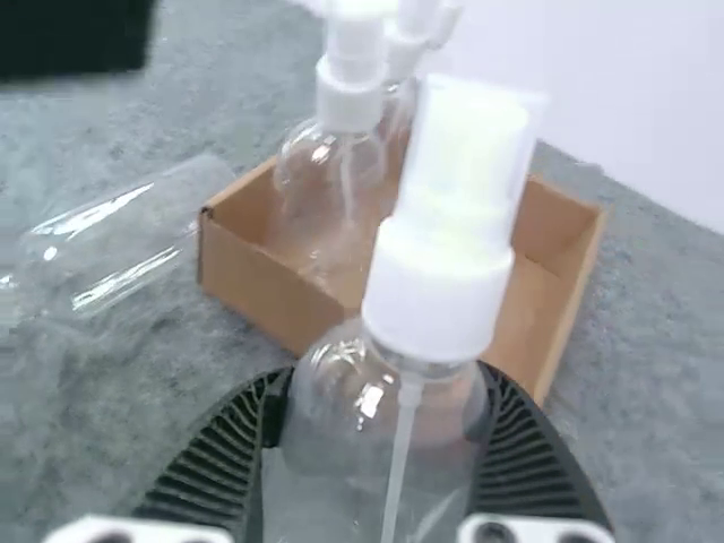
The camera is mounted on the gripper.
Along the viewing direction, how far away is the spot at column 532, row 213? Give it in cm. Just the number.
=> 37
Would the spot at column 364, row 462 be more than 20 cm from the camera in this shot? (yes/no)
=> No
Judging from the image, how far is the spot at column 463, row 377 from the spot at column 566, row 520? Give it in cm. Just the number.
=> 3
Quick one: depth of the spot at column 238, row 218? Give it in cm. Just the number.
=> 29
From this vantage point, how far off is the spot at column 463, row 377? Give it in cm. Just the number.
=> 11
